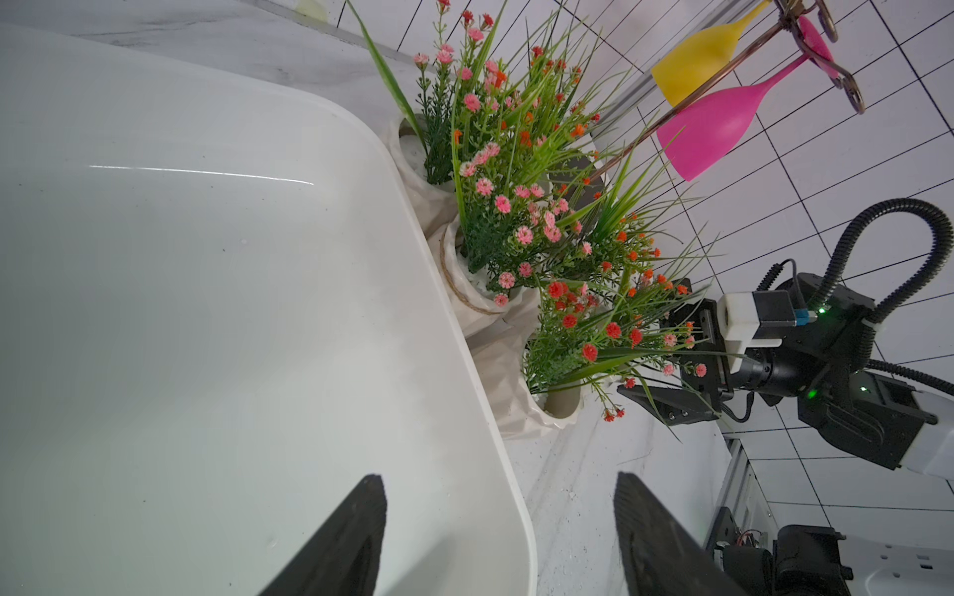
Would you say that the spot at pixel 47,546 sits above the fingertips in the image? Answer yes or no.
No
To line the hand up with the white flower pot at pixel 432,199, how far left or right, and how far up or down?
Left by 4.6 cm; up by 3.4 cm
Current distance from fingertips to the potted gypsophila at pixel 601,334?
13.8 cm
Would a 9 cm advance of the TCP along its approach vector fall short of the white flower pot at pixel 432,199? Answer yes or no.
Yes
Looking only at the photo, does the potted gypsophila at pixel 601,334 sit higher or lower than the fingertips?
Higher
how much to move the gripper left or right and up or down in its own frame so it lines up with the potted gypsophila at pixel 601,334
Right by 6.9 cm; down by 2.6 cm
